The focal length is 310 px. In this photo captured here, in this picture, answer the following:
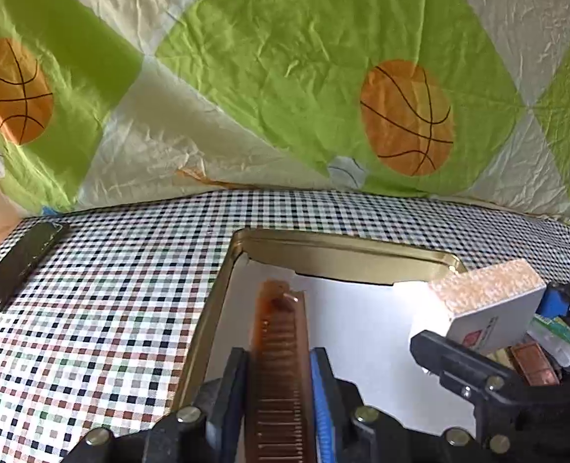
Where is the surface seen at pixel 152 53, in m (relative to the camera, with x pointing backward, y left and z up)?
(-0.279, 0.146, 0.211)

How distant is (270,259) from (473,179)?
0.37m

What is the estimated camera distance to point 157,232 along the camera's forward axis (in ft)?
1.08

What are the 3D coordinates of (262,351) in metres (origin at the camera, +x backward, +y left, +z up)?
(-0.113, 0.009, -0.047)

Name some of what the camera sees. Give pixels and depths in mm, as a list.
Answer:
- comb [279,388]: 100 mm
- tray [356,259]: 256 mm
- quilt [266,67]: 304 mm

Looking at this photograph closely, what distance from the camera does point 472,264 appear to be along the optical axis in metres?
0.32

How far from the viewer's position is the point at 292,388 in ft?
0.33

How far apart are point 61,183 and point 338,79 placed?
0.36 meters

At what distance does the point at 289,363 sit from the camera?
0.357 feet

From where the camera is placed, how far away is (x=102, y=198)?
0.35m

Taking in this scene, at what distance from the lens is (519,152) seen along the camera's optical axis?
1.297ft

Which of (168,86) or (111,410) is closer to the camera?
(111,410)

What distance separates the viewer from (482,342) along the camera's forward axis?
0.12m

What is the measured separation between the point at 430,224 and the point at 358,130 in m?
0.16

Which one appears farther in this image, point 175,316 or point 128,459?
point 175,316

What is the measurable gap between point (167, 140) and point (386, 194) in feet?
1.05

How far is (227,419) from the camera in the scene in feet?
0.23

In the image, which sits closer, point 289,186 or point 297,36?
point 297,36
